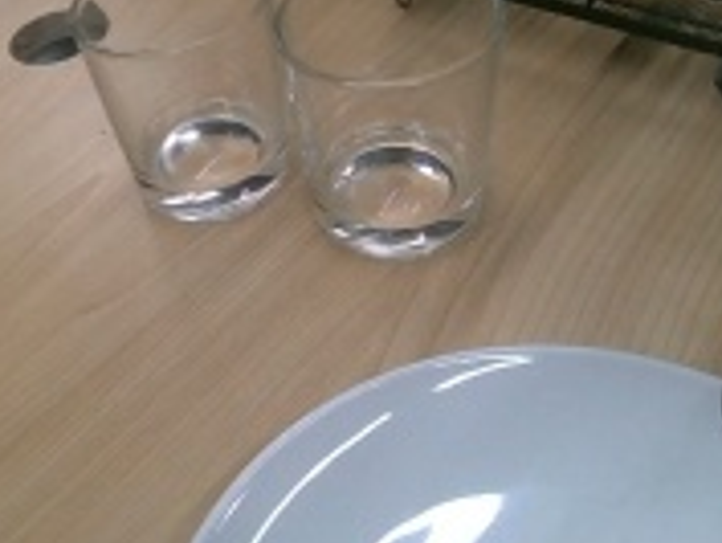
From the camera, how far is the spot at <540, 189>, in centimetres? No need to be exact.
It's roughly 35 cm from the lens.
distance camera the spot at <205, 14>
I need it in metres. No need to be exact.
0.33 m.
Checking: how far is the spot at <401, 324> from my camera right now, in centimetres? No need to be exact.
It's about 31 cm away.
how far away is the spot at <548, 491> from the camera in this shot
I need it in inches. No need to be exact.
I'd say 10 in.
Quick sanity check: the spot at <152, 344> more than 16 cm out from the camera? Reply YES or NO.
YES.
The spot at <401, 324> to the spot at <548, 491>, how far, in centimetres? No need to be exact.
Just about 8 cm.
